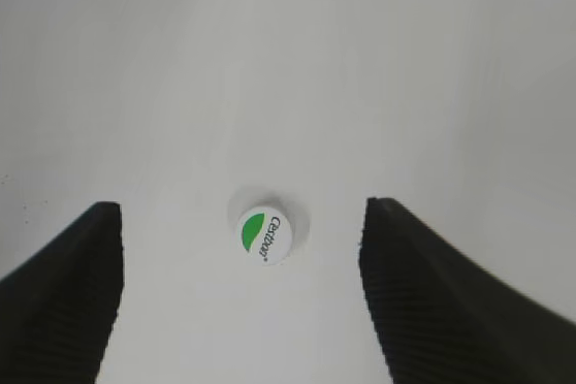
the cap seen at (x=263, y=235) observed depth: 26 centimetres
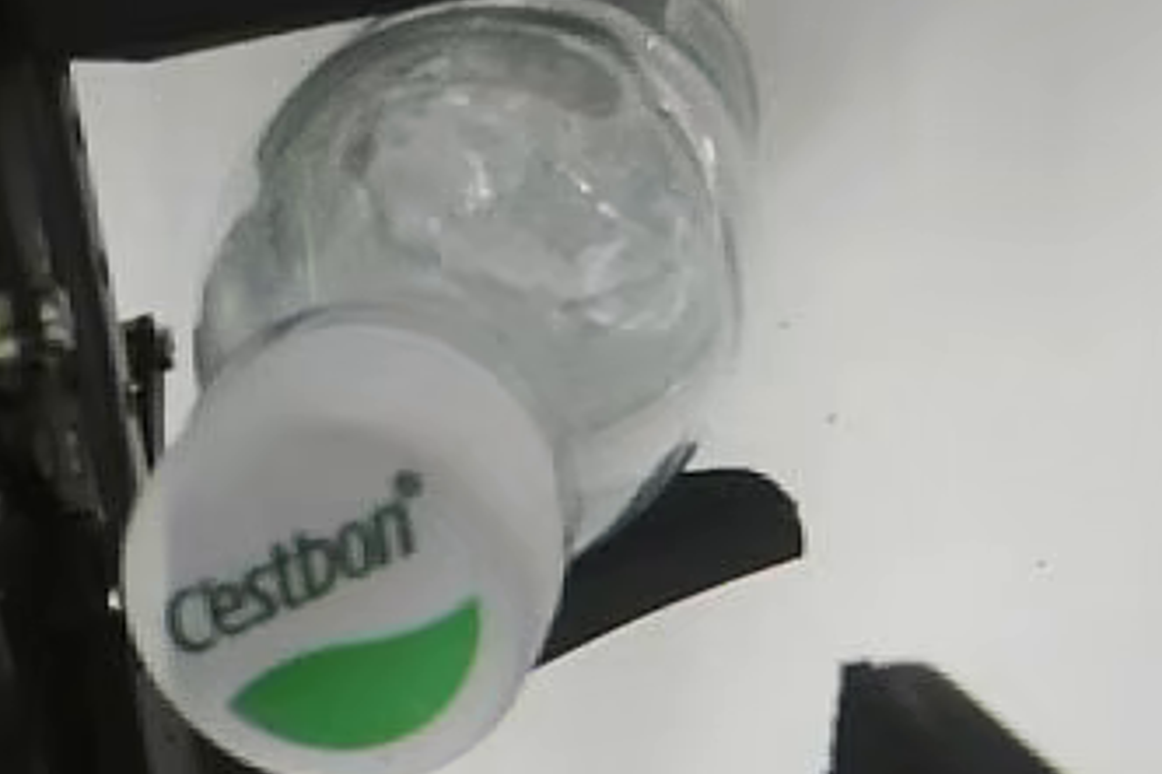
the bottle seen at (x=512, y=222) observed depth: 17 centimetres
